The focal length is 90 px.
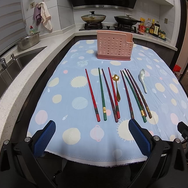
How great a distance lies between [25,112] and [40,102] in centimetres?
7.2

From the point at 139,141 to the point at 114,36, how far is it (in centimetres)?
40.6

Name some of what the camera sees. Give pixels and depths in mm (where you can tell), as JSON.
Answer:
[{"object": "pink perforated utensil holder", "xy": [114, 44], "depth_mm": 370}, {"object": "white ceramic spoon", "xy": [142, 80], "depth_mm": 320}, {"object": "gold flower spoon", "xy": [117, 86], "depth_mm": 306}, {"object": "blue spotted tablecloth", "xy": [76, 134], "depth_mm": 203}, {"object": "metal bowl", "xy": [28, 41], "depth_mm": 540}, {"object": "steel sink", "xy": [4, 78]}]

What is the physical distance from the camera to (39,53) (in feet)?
1.367

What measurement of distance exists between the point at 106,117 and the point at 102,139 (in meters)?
0.061

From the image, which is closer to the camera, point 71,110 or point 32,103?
point 71,110

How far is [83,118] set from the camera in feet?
0.762

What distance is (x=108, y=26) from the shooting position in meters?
0.783

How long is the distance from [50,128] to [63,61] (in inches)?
15.93

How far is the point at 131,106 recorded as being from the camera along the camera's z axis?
0.249 metres

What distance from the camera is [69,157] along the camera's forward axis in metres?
0.166

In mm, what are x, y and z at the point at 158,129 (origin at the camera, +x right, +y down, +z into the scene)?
(190, 103, 195)

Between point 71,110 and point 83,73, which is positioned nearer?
point 71,110

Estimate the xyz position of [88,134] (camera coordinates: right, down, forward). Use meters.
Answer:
(-0.012, 0.101, 0.202)

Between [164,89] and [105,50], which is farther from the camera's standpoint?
[105,50]

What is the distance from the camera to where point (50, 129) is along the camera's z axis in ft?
0.304

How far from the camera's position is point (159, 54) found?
0.826 meters

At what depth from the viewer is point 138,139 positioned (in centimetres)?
8.2
